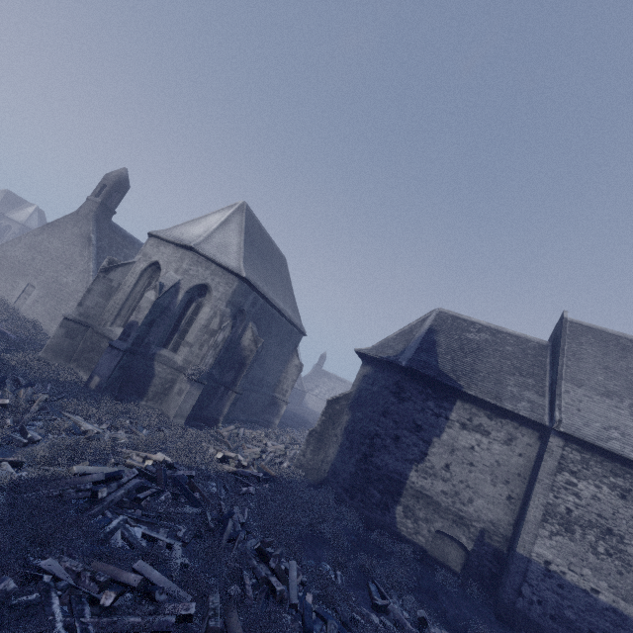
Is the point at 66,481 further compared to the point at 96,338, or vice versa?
the point at 96,338

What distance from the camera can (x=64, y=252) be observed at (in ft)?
74.9

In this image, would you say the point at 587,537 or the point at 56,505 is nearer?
the point at 56,505

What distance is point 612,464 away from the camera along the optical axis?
1145cm

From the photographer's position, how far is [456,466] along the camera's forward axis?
13.3 m

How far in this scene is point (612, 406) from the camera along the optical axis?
1291 cm

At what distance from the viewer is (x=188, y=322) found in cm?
1542

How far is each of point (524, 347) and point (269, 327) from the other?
47.1 feet

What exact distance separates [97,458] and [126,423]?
3.10 metres

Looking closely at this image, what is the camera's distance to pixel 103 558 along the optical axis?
5.28 metres

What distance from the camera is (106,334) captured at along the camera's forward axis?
14383 millimetres

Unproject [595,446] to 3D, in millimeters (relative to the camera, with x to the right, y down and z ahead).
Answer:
(10214, 4755, 11570)

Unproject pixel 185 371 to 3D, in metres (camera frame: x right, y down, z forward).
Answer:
(-6.06, 2.54, 14.64)

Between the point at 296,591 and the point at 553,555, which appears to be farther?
the point at 553,555

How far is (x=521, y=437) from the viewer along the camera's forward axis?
42.8 ft

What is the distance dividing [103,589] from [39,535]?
161 centimetres

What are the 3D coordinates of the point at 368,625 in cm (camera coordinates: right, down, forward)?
(109, 646, 662)

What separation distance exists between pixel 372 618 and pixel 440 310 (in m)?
15.2

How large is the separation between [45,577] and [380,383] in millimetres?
13568

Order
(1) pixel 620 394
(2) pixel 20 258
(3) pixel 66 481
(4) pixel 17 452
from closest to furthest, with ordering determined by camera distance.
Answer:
1. (3) pixel 66 481
2. (4) pixel 17 452
3. (1) pixel 620 394
4. (2) pixel 20 258

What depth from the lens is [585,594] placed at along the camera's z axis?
10531 millimetres

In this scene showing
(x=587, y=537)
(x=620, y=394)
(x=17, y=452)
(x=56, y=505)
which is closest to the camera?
(x=56, y=505)

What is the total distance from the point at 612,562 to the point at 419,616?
25.7ft
